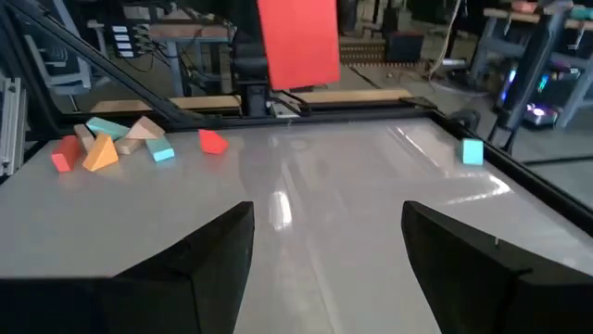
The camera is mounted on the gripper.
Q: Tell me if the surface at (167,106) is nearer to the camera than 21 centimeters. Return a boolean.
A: False
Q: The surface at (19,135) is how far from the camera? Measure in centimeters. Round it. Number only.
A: 44
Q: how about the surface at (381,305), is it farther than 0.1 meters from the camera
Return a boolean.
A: True
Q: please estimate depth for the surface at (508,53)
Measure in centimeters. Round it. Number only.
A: 310
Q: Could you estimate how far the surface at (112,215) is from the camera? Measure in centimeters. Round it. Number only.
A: 36
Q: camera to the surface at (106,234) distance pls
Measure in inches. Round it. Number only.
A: 13
